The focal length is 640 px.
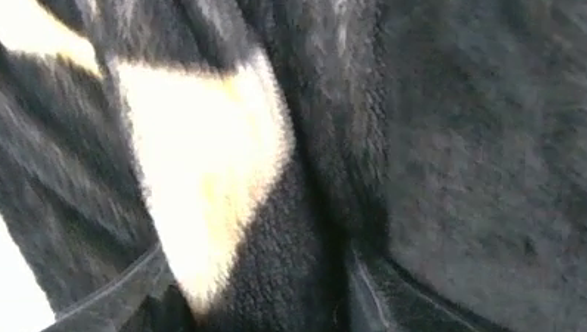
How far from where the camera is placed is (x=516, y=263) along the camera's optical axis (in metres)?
0.136

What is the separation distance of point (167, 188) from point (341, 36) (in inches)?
1.77

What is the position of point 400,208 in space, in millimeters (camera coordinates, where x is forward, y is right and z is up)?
(134, 22, -9)

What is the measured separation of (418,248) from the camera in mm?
136

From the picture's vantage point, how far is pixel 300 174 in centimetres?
12.4

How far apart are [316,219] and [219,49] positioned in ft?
0.124

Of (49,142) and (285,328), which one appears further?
(49,142)

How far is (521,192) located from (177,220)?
2.79 inches

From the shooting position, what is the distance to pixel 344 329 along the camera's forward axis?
127 mm

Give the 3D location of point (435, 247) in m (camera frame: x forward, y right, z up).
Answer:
(0.137, 0.030, -0.017)

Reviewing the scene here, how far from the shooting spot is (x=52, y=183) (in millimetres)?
181

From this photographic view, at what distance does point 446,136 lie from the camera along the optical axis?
135 mm

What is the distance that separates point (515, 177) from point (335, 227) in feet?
0.129

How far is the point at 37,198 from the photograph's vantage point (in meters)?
0.185

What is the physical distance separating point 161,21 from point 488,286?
0.087 m

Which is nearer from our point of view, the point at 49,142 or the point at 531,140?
the point at 531,140

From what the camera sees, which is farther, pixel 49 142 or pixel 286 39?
pixel 49 142

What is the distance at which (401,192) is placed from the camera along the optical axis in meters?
0.134

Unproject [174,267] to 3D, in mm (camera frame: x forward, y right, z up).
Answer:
(122, -23, -19)

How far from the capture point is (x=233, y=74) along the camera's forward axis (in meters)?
0.122
